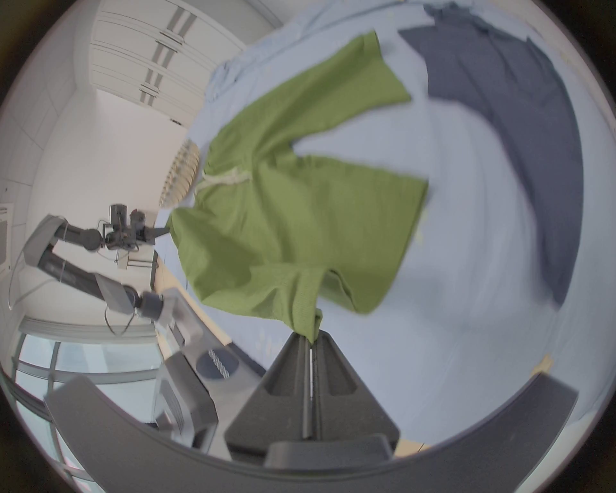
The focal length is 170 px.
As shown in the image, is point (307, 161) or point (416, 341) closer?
point (416, 341)

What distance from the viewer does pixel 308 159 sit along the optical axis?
205mm

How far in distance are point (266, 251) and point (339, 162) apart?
0.471 ft

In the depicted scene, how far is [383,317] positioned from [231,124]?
0.473m

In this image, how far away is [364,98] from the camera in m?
0.172

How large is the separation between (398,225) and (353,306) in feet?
0.279

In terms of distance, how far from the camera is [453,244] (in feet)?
0.371

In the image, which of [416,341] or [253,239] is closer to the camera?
[416,341]

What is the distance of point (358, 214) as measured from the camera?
0.530ft

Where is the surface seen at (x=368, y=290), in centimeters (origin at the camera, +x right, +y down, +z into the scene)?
(5.4, 3.9, 13.9)

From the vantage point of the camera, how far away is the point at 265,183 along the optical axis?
0.227m

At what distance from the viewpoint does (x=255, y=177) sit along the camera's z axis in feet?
0.775

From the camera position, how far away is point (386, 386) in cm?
12.1

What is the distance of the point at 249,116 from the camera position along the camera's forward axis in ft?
0.931

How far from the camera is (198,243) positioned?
24.0 centimetres

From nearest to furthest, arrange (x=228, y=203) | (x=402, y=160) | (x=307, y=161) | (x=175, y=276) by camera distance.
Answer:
(x=402, y=160), (x=307, y=161), (x=228, y=203), (x=175, y=276)

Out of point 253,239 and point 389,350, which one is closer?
point 389,350

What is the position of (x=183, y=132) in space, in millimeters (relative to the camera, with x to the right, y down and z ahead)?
(-2370, -2194, 2304)

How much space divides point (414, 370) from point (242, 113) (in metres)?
0.517

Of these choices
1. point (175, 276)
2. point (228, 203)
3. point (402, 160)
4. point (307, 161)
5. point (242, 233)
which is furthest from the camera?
point (175, 276)

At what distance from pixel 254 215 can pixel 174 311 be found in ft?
1.321

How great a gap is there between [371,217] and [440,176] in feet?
0.263

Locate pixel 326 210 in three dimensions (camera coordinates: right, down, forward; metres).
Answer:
(0.020, -0.039, 0.177)
